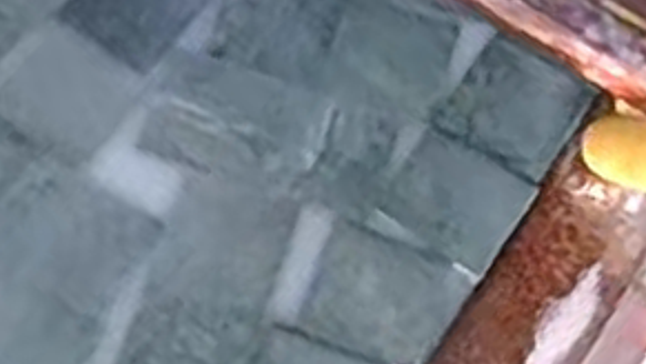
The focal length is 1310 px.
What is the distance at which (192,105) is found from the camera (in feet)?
1.69

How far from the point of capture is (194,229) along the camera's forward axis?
0.50 metres

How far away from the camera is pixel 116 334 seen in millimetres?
481

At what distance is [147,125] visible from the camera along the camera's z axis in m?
0.51

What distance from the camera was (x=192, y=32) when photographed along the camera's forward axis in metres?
0.52

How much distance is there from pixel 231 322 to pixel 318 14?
13.2 centimetres

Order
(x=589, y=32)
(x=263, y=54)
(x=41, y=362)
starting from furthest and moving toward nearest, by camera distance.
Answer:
(x=263, y=54)
(x=41, y=362)
(x=589, y=32)

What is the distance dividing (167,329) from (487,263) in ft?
0.41

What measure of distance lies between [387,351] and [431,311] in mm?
23

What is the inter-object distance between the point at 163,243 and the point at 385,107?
0.10m

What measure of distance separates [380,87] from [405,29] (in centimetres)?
2.7

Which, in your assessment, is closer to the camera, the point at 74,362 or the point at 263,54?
the point at 74,362

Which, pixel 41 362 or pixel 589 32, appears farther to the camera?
pixel 41 362

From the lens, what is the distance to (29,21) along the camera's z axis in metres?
0.52

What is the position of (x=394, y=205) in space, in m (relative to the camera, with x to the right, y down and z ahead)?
(0.027, 0.009, 0.510)

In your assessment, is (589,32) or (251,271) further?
(251,271)

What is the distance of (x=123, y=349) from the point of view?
0.48 meters

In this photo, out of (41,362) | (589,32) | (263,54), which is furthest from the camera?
(263,54)

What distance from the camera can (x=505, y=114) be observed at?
20.67 inches

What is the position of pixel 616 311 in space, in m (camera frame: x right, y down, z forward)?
(0.111, 0.050, 0.509)

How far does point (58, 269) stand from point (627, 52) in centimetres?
21.9

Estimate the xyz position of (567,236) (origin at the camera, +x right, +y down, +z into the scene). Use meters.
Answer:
(0.094, 0.021, 0.514)

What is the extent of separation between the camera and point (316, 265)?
496 mm
